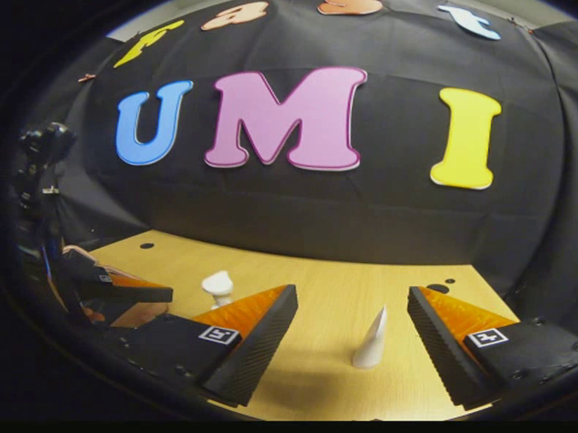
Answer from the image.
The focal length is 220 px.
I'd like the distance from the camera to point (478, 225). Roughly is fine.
42 centimeters
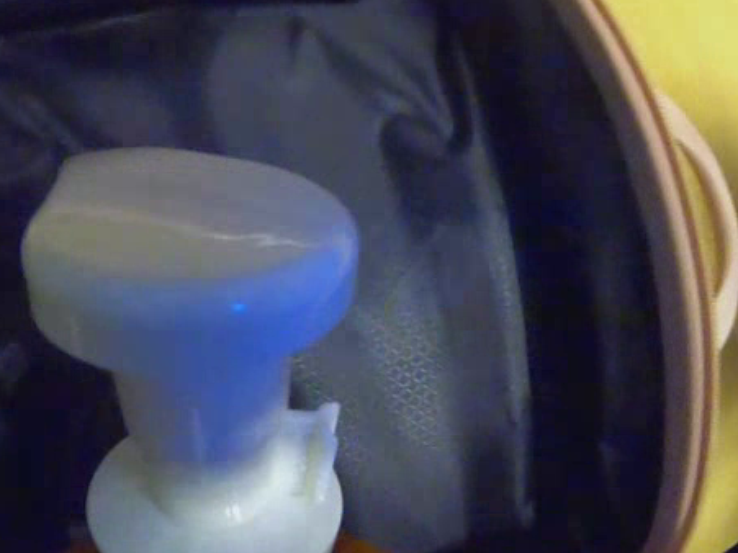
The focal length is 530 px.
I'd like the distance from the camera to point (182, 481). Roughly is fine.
7 centimeters
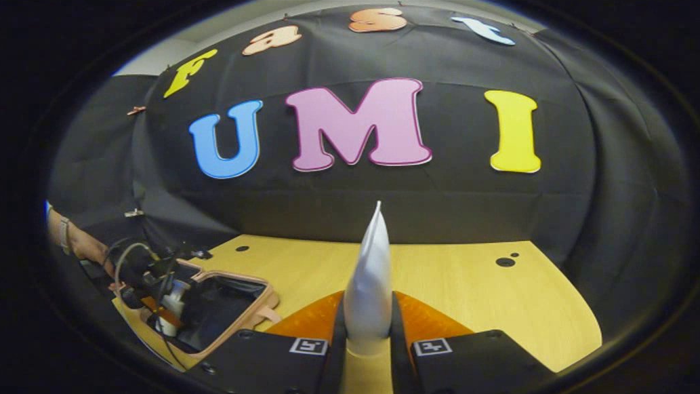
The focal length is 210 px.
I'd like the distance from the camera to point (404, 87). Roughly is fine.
45 centimeters
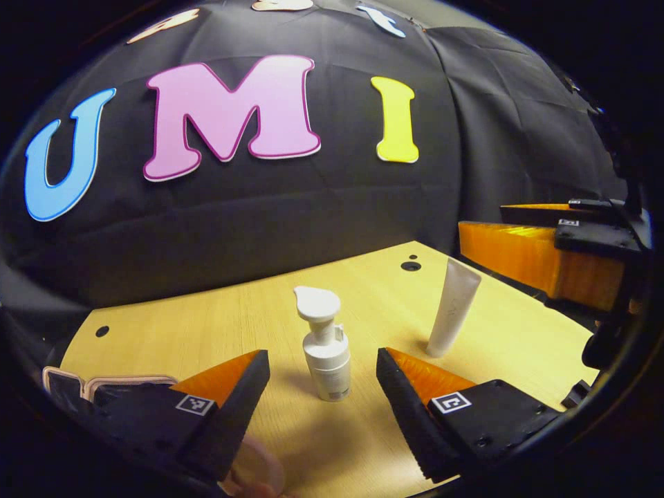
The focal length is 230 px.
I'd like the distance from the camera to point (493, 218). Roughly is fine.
61 centimeters
